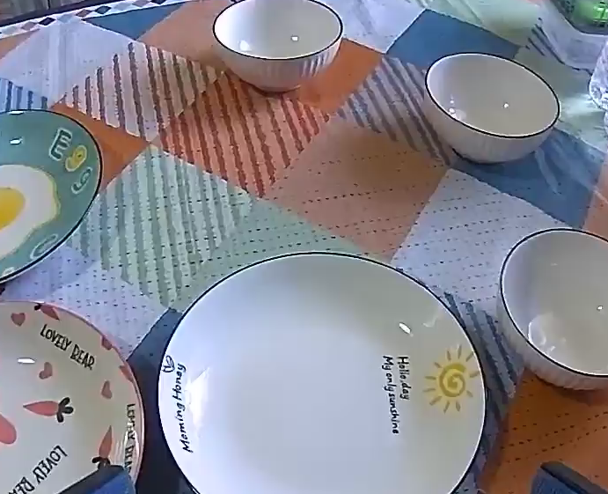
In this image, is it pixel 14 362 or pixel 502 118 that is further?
pixel 502 118

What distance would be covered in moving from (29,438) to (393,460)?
0.776 ft

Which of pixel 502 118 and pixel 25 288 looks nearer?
pixel 25 288

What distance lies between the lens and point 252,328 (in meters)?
0.439

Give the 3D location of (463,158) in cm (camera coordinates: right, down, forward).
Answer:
(14.2, -8.1, 57.9)

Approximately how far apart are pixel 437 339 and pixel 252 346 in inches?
4.89

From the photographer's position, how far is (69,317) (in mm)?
420

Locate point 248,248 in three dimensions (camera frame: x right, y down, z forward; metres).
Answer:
(-0.042, 0.001, 0.505)

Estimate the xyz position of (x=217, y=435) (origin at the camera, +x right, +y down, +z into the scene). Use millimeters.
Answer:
(-54, 116, 394)

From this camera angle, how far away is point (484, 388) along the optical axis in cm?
39.4

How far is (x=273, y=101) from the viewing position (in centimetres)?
62.0

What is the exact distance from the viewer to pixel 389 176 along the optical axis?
1.840 feet

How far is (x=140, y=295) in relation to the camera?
475mm

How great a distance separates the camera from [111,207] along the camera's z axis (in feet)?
1.736

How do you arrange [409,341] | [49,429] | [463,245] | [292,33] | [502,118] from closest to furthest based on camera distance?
1. [49,429]
2. [409,341]
3. [463,245]
4. [502,118]
5. [292,33]

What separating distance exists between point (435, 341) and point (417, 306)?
0.027m

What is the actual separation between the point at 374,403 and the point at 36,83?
1.589ft

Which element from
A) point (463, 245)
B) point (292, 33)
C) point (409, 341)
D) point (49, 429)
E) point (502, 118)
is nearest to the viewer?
point (49, 429)

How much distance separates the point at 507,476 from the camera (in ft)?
1.280

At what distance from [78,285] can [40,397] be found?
9.8 centimetres

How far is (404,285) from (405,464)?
123 millimetres

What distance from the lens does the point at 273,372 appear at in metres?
0.427

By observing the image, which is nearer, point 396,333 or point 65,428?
point 65,428
